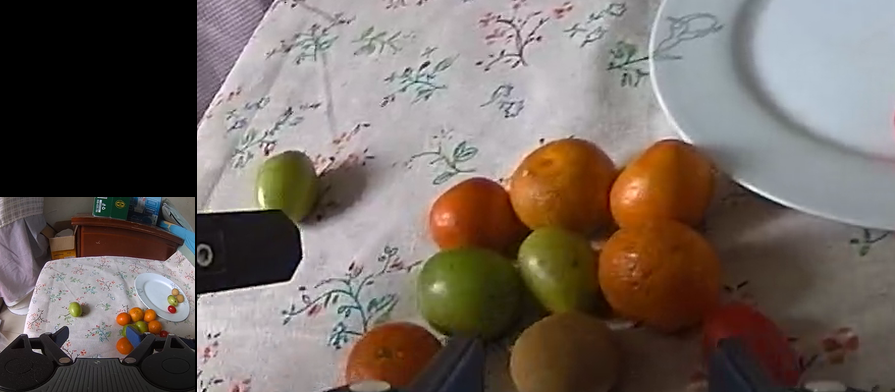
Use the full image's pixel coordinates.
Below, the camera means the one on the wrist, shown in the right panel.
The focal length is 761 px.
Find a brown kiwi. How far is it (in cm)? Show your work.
Position in the image: (565, 360)
Edge pixels: (509, 363), (623, 363)
Size in the image = 623 - 509 = 114 px
Real size: about 3.1 cm
Distance = focal length * real size / size in the image = 761 * 3.1 / 114 = 20.7 cm
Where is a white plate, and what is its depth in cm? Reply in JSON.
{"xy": [808, 62], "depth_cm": 26.7}
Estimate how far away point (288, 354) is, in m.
0.26
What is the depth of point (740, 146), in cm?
23.7
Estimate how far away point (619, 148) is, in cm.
27.5
